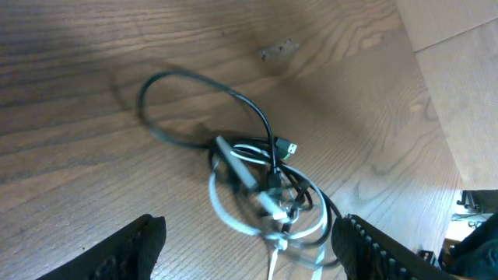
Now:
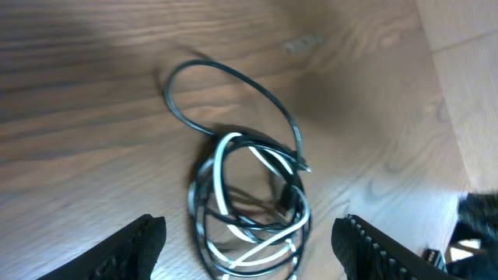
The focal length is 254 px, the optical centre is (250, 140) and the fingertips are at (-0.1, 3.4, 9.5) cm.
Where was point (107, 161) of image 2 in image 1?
[68, 181]
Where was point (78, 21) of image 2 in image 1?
[33, 38]
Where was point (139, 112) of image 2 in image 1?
[102, 129]
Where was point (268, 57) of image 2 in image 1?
[243, 66]
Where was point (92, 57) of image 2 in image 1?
[50, 75]
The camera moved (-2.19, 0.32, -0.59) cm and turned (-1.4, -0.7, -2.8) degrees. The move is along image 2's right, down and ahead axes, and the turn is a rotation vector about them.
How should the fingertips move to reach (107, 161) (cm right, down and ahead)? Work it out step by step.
Same point in image 1: (68, 181)
Lens distortion: small
Corrected for the turn = (68, 181) rotated by (1.4, 0.7, 2.8) degrees = (72, 166)
Disparity in x = 72 − 107 = -35 px
Pixels from centre = 72 − 250 = -178 px
Depth = (focal length × move right − pixels from centre × move ahead) ÷ disparity = (254 × (-2.19) − (-178) × (-0.59)) ÷ (-35) = (-556.26 − 105.02) ÷ (-35) = -661.28 ÷ (-35) = 18.9 cm
Right of the camera ≈ -10.8 cm
Down from the camera ≈ 1.6 cm
Offset = (right, down, depth) − fingertips = (-10.8, 1.6, 18.9) − (-0.1, 3.4, 9.5) = (-10.7, -1.8, 9.4) cm
If I closed now, would that point be between the fingertips? no
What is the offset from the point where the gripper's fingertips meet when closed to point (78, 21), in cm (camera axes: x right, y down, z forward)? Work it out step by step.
Same point in image 1: (33, 38)
Lens distortion: small
Corrected for the turn = (33, 38) rotated by (1.4, 0.7, 2.8) degrees = (41, 21)
Disparity in x = 41 − 78 = -37 px
Pixels from centre = 41 − 250 = -209 px
Depth = (focal length × move right − pixels from centre × move ahead) ÷ disparity = (254 × (-2.19) − (-209) × (-0.59)) ÷ (-37) = (-556.26 − 123.31) ÷ (-37) = -679.57 ÷ (-37) = 18.4 cm
Right of the camera ≈ -12.7 cm
Down from the camera ≈ -8.8 cm
Offset = (right, down, depth) − fingertips = (-12.7, -8.8, 18.4) − (-0.1, 3.4, 9.5) = (-12.6, -12.2, 8.9) cm
If I closed now, would that point be between the fingertips? no
